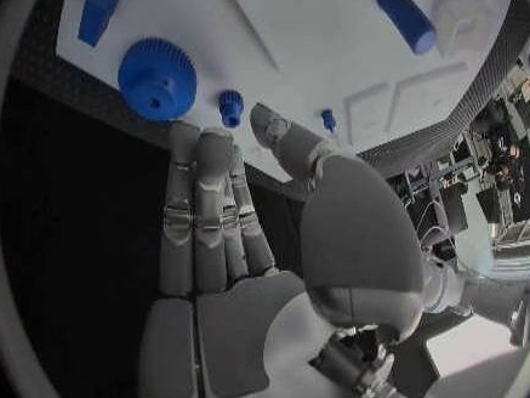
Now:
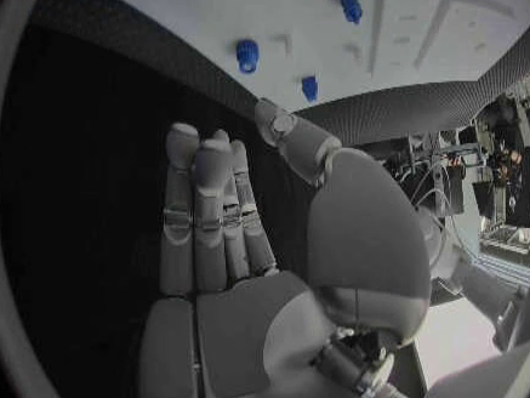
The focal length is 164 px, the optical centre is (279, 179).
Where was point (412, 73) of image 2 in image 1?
[385, 136]
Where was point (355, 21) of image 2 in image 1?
[331, 129]
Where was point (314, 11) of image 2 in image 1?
[303, 125]
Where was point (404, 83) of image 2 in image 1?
[380, 143]
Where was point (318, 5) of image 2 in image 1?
[306, 121]
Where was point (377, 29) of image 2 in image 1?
[349, 123]
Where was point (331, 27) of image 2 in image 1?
[316, 130]
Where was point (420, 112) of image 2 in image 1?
[403, 156]
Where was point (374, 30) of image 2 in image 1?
[347, 124]
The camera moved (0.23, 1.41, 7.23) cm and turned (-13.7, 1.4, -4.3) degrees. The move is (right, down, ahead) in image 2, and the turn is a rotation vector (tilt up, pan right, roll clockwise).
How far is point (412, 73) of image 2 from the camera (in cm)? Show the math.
Match in image 1: (385, 136)
Lens distortion: too large to triangulate
Depth ≈ 16.7 cm
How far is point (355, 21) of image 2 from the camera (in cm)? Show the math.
Match in image 1: (331, 129)
Lens distortion: too large to triangulate
Depth ≈ 9.2 cm
